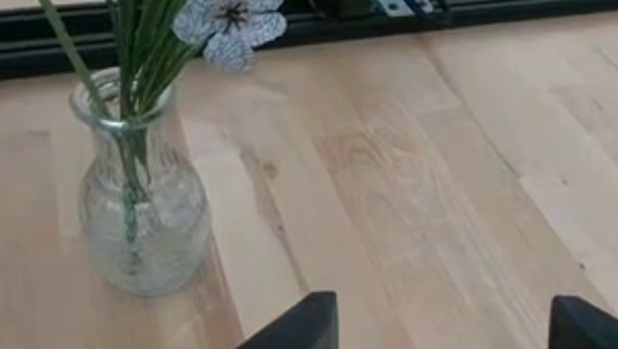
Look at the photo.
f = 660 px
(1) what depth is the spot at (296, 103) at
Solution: The spot at (296, 103) appears at a camera distance of 21.9 inches.
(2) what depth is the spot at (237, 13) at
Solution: The spot at (237, 13) appears at a camera distance of 9.4 inches.
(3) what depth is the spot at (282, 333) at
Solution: The spot at (282, 333) appears at a camera distance of 3.4 inches.
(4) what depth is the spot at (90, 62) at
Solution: The spot at (90, 62) appears at a camera distance of 22.4 inches.
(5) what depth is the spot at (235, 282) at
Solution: The spot at (235, 282) appears at a camera distance of 16.6 inches.
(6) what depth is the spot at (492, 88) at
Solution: The spot at (492, 88) appears at a camera distance of 23.1 inches.
